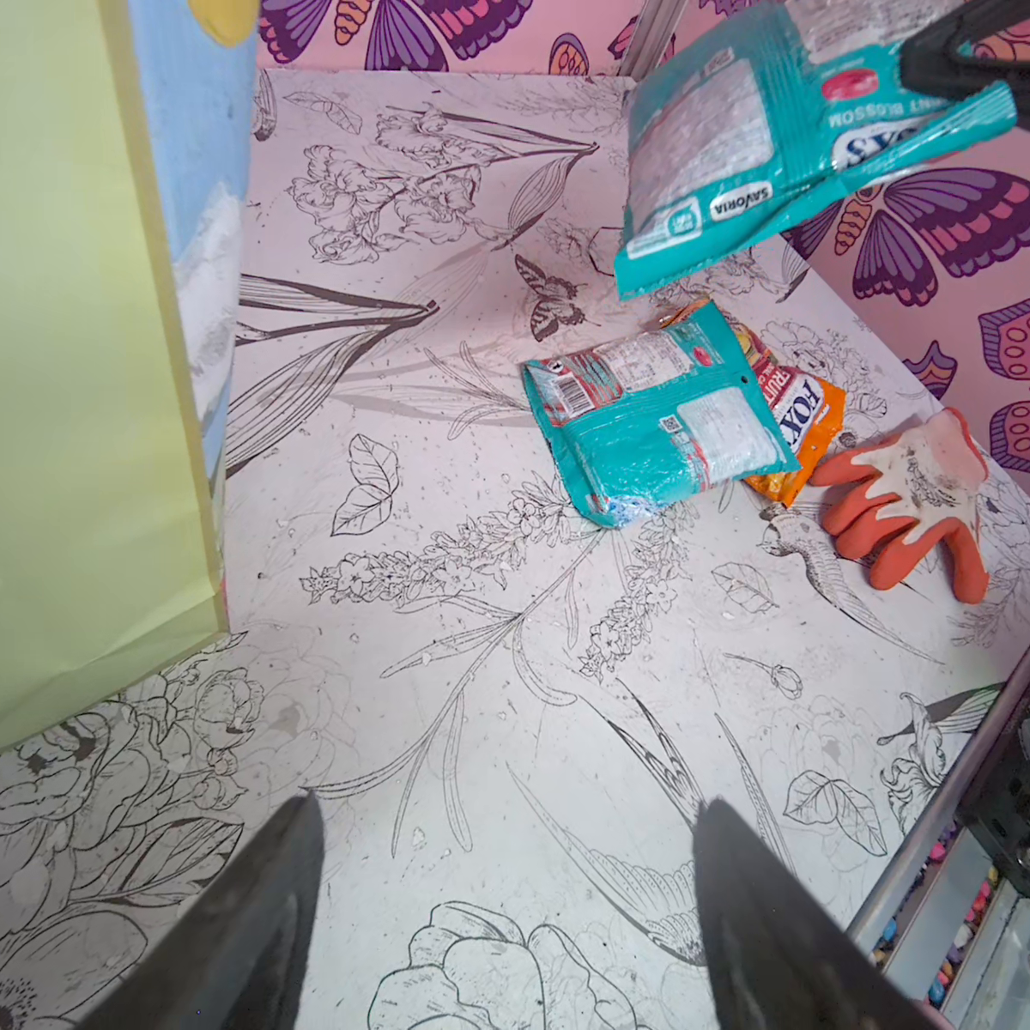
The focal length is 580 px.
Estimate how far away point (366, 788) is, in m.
0.259
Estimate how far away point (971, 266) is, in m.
0.583
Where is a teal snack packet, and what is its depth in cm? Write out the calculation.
Position in the image: (650, 409)
Opposite edges: (632, 337), (685, 498)
Apparent span = √((685 − 632)² + (498 − 337)²) = 169 px
Real span ≈ 11.7 cm
Depth = focal length × real span ÷ apparent span = 580 × 11.7 ÷ 169 = 40.2 cm
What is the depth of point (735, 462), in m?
0.390
